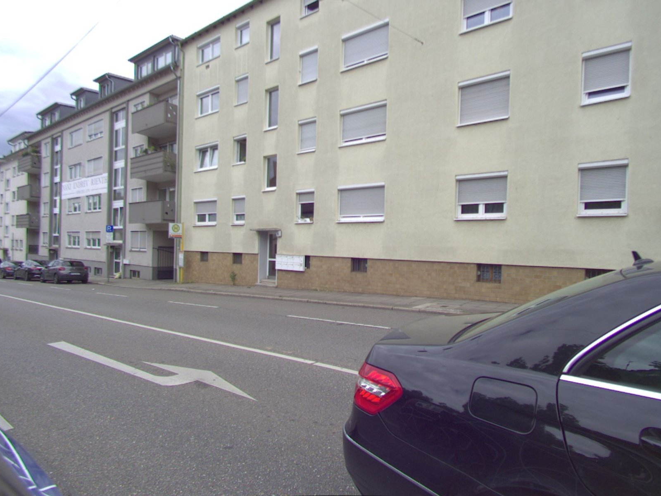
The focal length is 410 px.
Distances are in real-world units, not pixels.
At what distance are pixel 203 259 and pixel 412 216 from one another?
13.0 meters

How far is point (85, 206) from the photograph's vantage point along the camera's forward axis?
33.3 meters

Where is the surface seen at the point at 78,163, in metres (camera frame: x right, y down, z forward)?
(-20.77, -6.80, 34.49)

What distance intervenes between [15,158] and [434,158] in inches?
1967

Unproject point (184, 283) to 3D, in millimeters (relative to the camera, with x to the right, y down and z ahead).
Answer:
(-8247, 1939, 23513)

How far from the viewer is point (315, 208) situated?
16974mm

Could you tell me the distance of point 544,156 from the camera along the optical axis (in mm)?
11355

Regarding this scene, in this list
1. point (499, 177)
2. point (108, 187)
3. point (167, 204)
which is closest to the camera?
point (499, 177)

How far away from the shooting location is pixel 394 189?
14523 millimetres

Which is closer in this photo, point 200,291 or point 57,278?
point 200,291

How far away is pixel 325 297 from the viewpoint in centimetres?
1499

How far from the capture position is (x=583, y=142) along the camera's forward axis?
10771mm

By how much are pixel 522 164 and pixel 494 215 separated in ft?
5.29

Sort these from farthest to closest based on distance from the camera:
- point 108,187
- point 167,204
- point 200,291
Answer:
1. point 108,187
2. point 167,204
3. point 200,291

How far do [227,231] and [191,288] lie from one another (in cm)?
321

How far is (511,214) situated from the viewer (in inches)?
469

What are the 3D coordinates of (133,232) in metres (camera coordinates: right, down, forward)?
(-13.18, -1.02, 27.91)

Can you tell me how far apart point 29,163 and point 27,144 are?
794 centimetres

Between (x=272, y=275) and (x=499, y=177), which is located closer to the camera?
(x=499, y=177)

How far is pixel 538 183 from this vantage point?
1145cm

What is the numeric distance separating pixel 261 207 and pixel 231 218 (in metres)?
2.38

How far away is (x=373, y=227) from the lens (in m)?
15.1
